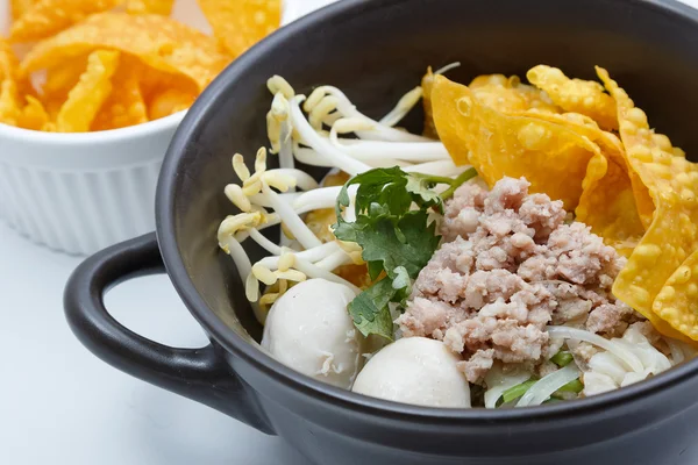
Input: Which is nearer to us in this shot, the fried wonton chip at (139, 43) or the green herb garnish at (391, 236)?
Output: The green herb garnish
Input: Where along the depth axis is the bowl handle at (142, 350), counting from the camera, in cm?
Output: 35.8cm
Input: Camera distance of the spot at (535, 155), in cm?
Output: 39.7cm
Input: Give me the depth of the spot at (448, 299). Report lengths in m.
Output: 0.366m
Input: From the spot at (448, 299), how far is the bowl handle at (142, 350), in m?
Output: 0.079m
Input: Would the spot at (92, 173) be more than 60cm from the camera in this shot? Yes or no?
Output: No
